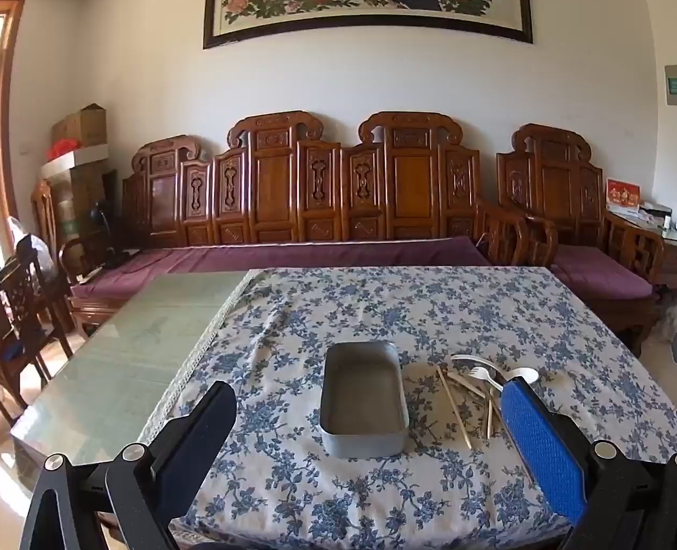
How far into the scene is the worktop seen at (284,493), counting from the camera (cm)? 35.6 centimetres
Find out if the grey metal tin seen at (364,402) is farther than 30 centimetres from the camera yes
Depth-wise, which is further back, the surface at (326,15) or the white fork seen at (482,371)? the surface at (326,15)
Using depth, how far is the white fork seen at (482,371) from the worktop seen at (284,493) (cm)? 38.1 centimetres
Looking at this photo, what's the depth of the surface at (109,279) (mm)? 1348 millimetres
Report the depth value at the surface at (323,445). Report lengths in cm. 42.9 centimetres
